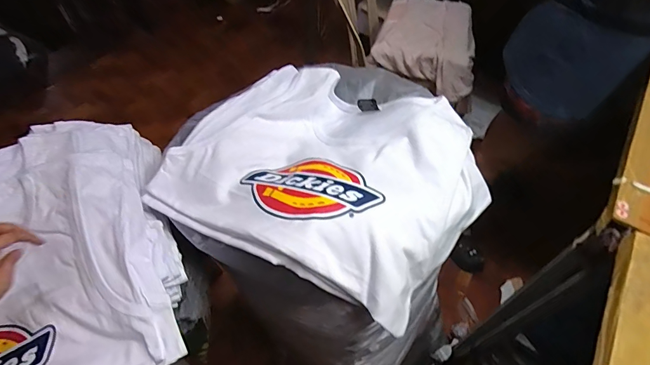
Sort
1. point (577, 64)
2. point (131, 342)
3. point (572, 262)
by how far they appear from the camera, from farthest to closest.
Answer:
1. point (577, 64)
2. point (572, 262)
3. point (131, 342)

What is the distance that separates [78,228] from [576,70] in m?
0.991

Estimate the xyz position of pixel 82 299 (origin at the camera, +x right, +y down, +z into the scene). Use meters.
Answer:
(-0.333, 0.161, 0.525)

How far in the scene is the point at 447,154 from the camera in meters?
0.599

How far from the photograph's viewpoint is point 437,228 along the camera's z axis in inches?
21.73

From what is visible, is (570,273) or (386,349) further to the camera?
(386,349)

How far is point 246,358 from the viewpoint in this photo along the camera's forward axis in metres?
1.177

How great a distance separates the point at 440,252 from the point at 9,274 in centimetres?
55.8

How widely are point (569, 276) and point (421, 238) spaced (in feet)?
0.975

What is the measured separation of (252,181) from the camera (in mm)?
610

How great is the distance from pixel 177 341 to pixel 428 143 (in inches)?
18.32

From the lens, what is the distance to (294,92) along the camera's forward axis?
2.428 feet

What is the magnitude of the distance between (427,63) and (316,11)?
1019mm

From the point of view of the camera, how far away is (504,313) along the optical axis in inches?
32.82

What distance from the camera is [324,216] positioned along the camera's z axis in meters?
0.517

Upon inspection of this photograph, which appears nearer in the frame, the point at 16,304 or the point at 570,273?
the point at 16,304

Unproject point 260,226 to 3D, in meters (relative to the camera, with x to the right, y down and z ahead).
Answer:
(-0.089, 0.061, 0.527)

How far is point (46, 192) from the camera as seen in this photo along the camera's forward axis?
24.11 inches

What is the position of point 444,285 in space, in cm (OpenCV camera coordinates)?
(44.6, 38.6, 141.7)

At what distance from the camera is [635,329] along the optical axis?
0.425 metres

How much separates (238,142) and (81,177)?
9.97 inches

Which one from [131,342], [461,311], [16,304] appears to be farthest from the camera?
[461,311]

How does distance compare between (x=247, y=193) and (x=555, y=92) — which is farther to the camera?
(x=555, y=92)
